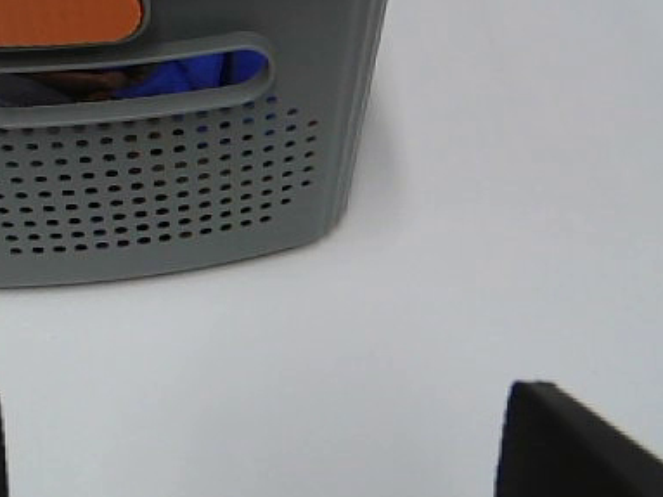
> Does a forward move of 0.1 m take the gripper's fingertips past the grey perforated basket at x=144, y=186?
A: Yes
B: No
B: No
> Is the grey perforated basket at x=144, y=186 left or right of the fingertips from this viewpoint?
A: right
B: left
B: left
